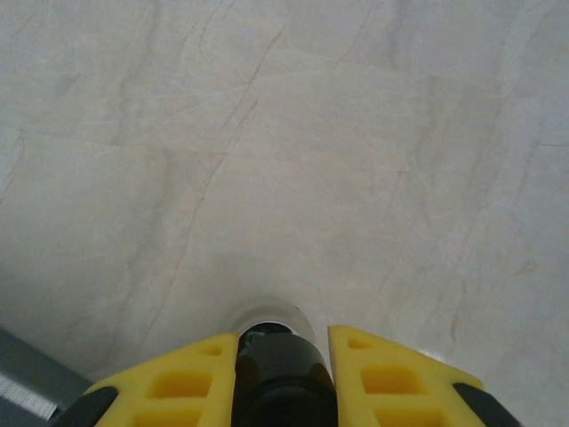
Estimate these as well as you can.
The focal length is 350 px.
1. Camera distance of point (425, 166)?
170 millimetres.
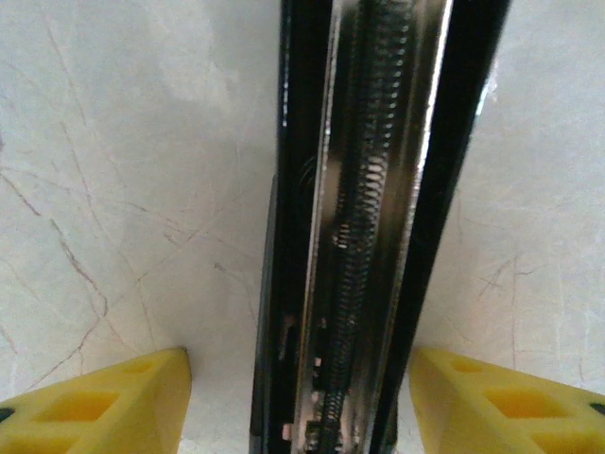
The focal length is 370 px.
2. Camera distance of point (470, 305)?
86 millimetres.
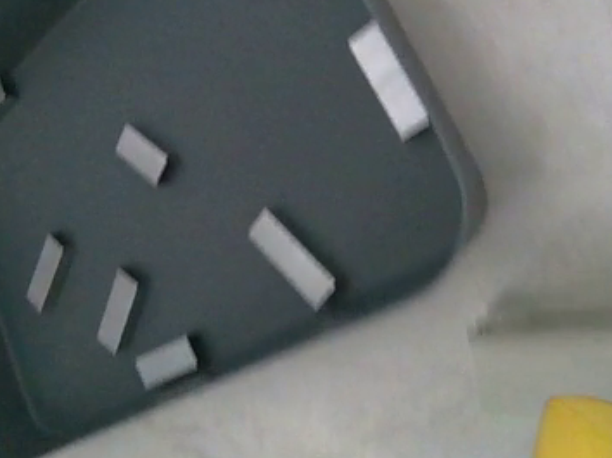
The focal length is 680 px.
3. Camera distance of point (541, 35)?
194 millimetres.
